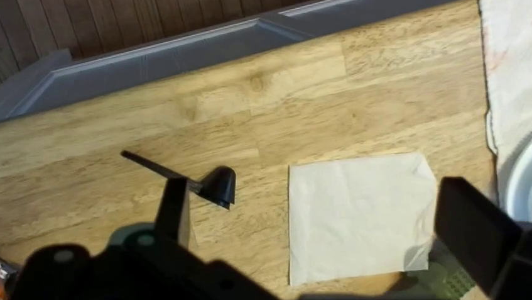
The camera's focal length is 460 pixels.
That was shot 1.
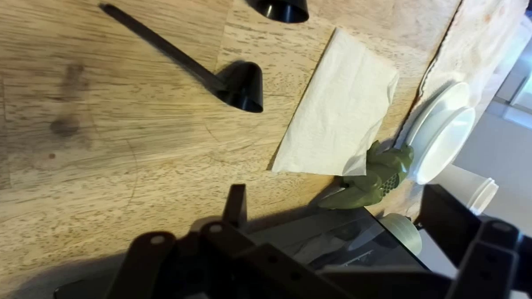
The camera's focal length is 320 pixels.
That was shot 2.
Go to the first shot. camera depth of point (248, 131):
17 inches
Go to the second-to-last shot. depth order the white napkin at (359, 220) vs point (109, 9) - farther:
point (109, 9)
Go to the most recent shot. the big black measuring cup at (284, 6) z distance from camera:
8 inches
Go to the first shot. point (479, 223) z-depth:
5 inches
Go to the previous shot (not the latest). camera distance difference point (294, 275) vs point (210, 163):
3 inches
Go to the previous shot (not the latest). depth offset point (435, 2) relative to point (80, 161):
3 inches
